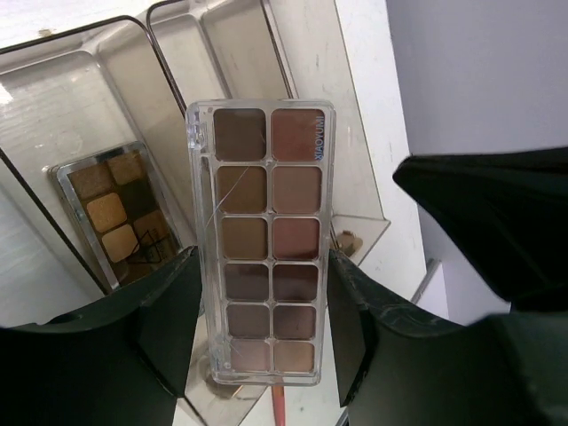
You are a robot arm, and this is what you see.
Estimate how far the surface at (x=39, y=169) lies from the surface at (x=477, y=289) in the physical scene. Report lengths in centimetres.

approximately 70.6 centimetres

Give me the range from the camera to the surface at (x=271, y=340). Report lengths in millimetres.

approximately 161 millimetres

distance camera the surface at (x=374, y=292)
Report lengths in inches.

approximately 3.7 inches

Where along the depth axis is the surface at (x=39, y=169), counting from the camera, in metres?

approximately 0.182 metres

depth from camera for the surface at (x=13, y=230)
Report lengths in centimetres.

approximately 17.7 centimetres

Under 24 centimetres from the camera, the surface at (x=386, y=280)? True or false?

false

